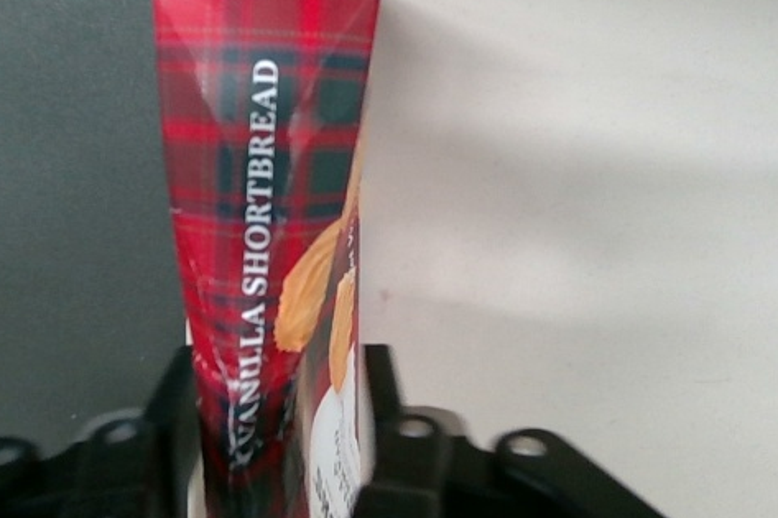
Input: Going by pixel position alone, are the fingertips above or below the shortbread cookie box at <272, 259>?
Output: below
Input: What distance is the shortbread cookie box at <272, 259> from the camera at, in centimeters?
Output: 11.0
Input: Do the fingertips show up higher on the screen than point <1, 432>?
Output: yes
